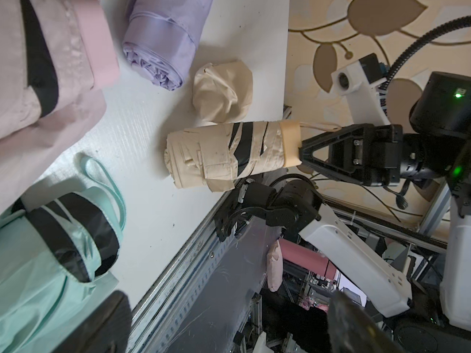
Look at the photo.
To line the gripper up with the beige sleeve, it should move 0.3 inches left and 1.0 inches up.
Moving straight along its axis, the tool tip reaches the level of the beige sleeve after 9.2 inches.
